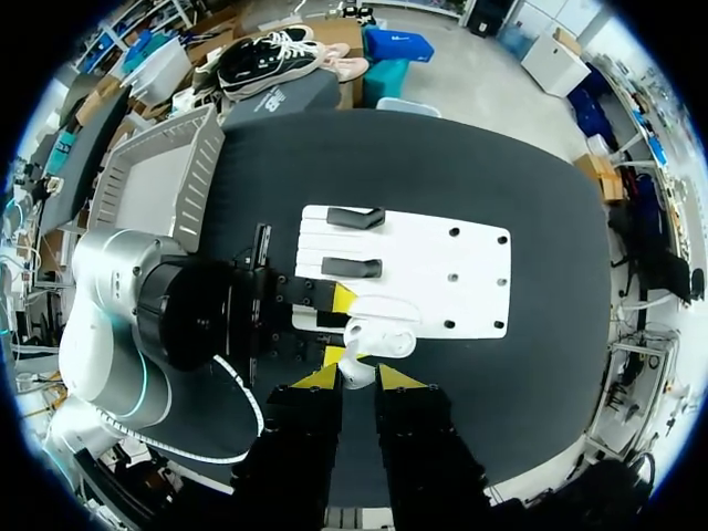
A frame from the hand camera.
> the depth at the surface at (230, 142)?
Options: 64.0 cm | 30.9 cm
30.9 cm
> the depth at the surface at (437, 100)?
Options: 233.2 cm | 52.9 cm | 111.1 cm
111.1 cm
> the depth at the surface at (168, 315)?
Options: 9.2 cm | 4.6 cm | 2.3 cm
9.2 cm
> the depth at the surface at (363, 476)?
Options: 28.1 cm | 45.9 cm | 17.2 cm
28.1 cm
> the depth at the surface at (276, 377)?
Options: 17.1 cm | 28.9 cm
28.9 cm
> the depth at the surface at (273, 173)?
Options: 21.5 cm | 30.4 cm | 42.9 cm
30.4 cm
